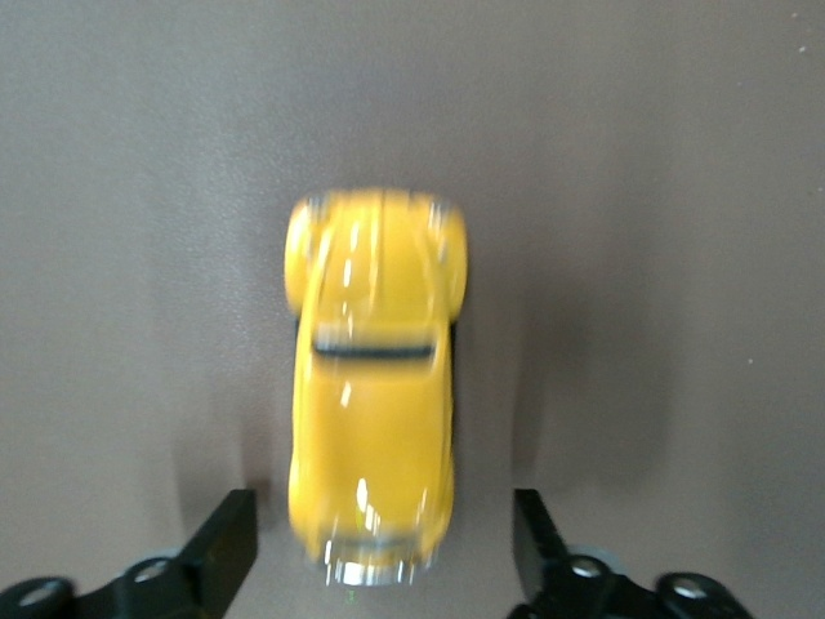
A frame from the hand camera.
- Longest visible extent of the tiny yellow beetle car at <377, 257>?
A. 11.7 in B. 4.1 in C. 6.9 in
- B
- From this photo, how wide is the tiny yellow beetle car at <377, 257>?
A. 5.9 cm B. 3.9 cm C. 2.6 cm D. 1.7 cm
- B
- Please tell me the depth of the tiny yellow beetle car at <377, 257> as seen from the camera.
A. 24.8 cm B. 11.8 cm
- B
